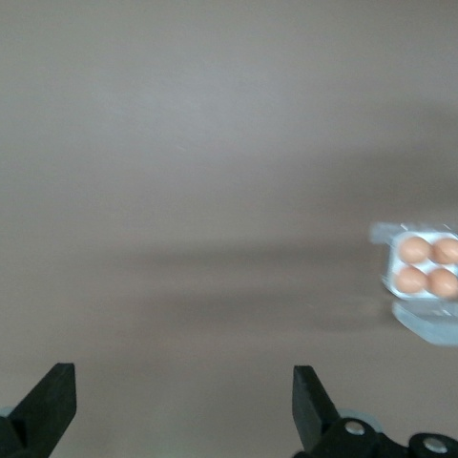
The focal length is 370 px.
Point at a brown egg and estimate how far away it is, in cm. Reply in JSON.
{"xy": [445, 285], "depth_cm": 53.1}
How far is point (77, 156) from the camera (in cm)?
52.5
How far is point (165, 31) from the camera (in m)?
0.494
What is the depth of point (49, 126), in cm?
51.6
